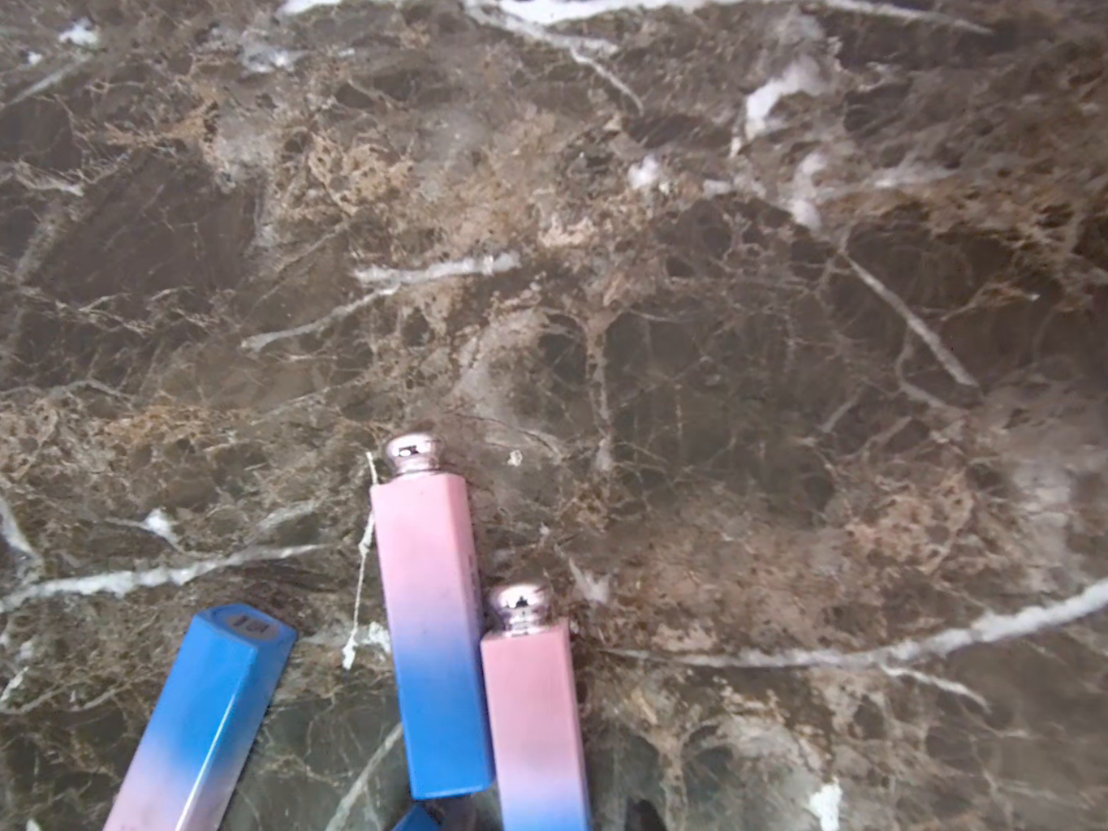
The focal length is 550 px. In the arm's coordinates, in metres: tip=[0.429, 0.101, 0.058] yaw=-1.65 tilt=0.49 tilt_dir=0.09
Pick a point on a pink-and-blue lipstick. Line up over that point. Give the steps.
Pink-and-blue lipstick: pixel (177, 786)
Where the gripper would land: (562, 715)
Error right in the picture ≈ -0.093 m
Error up in the picture ≈ -0.020 m
Picture right, in the arm's axes = (cos(yaw), sin(yaw)) = (cos(-1.65), sin(-1.65)) = (-0.079, -0.997)
Picture up, in the arm's axes = (-sin(yaw), cos(yaw)) = (0.997, -0.079)
Move = error right · picture right + error up · picture up = -0.093 · (-0.079, -0.997) + (-0.020) · (0.997, -0.079) = (-0.013, 0.094) m
Goal = tip + move = (0.429, 0.101) + (-0.013, 0.094) = (0.416, 0.195) m
Length of the move = √((-0.013)² + 0.094²) = 0.095 m
Lined up before moving (within 0.02 m)? 0.095 ≥ 0.02, so no
